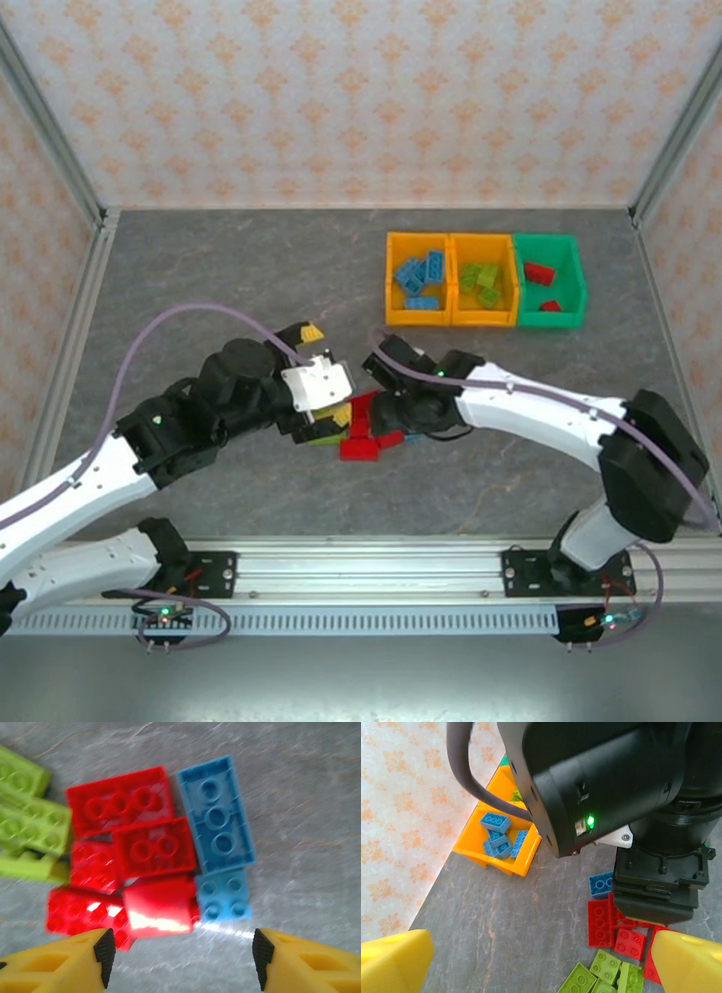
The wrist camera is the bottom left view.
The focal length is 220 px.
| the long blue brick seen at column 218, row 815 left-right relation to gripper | right |
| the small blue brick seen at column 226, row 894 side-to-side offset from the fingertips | right: 2.7 centimeters |
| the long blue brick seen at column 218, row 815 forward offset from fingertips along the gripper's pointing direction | 5.9 centimeters |
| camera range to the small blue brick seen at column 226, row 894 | 13.8 centimeters |
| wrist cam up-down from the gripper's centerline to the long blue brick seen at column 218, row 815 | up: 3.7 centimeters |
